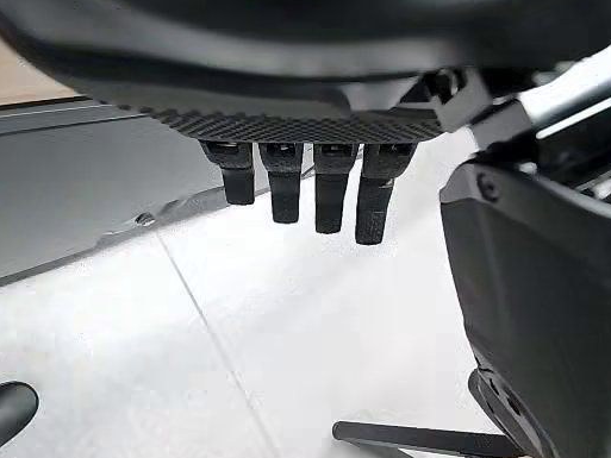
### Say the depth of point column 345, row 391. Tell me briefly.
I'd estimate 71.5 cm.

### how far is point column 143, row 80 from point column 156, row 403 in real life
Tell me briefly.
Approximately 58.0 cm.

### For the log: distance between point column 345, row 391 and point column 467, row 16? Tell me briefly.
Roughly 75.9 cm in a straight line.

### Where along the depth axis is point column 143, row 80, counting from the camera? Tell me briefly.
It's about 5.9 cm away.

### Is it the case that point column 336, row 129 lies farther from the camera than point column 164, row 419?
no

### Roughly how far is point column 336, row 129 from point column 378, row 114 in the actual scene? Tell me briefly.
Close to 1.4 cm.

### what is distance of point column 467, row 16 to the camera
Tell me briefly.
Point column 467, row 16 sits about 5.1 cm away.

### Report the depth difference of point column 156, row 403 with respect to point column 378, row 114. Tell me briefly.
I'd say 45.0 cm.

